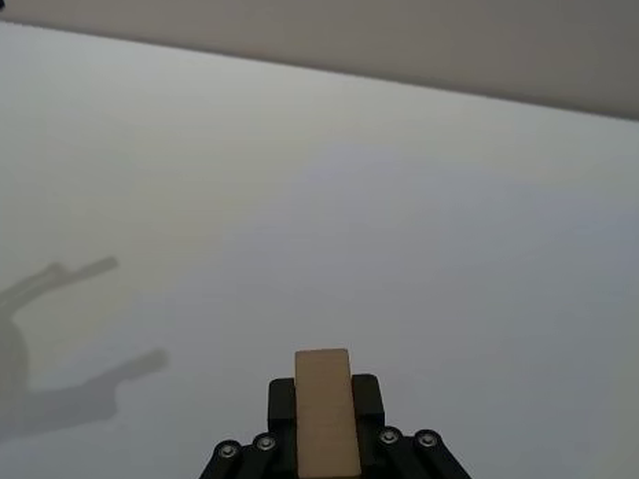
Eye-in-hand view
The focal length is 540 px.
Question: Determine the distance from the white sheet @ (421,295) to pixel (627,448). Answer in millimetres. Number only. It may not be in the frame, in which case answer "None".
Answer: 110

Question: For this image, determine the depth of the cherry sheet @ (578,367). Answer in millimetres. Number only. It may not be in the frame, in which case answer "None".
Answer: None

